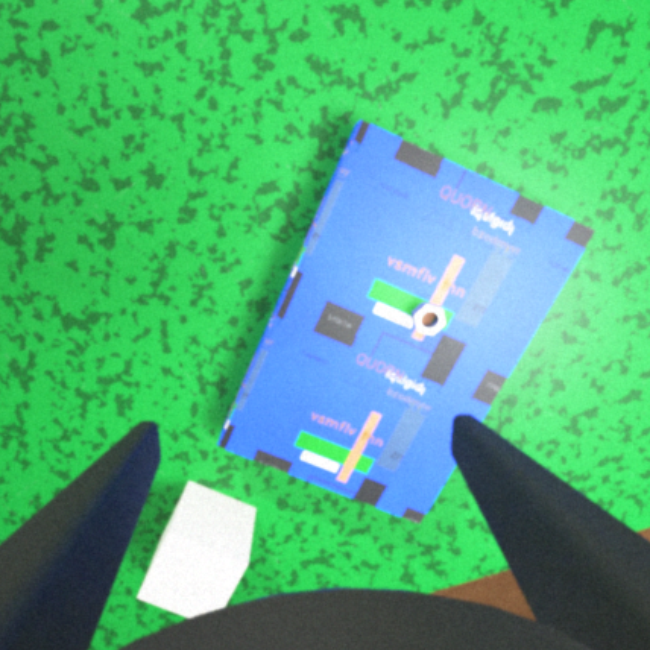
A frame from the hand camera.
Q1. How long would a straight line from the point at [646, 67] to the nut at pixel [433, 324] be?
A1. around 18.7 centimetres

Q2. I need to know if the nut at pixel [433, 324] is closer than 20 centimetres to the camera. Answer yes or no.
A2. no

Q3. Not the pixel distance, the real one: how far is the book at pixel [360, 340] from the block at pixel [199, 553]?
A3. around 16.6 centimetres

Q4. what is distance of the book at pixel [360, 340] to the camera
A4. around 27.6 centimetres

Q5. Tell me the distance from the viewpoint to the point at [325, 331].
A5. around 27.4 centimetres

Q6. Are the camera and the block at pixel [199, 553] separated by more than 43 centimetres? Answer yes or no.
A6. no

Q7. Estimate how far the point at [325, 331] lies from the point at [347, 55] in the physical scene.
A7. around 15.8 centimetres

